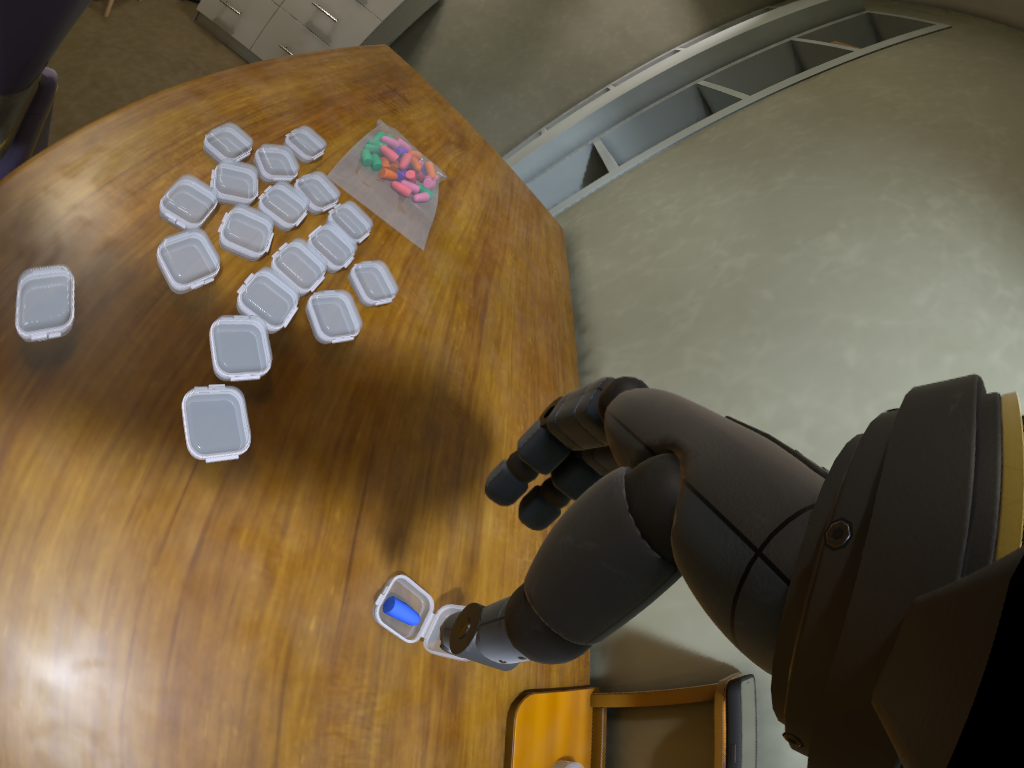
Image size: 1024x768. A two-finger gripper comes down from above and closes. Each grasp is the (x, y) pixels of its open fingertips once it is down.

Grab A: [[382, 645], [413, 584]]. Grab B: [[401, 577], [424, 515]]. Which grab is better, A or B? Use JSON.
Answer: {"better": "A", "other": "misses"}

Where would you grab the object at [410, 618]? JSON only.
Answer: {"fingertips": [[391, 637], [406, 587]]}

